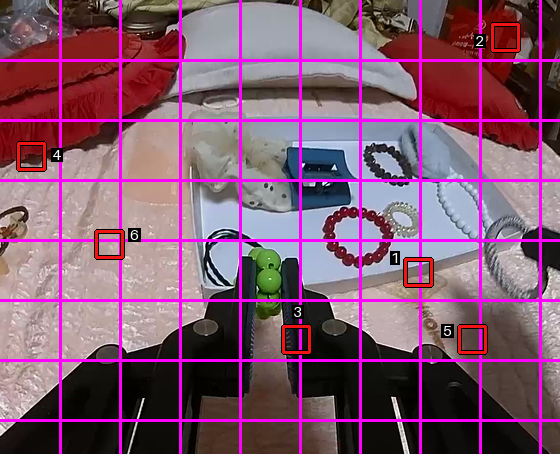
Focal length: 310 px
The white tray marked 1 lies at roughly 0.246 m from the camera.
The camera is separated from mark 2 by 0.811 m.
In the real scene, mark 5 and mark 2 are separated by 1.229 m, point to point.
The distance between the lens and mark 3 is 0.079 m.
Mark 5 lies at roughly 0.217 m from the camera.
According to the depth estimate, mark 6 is 0.234 m from the camera.
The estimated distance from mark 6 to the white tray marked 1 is 0.258 m.
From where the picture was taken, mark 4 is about 0.285 m away.
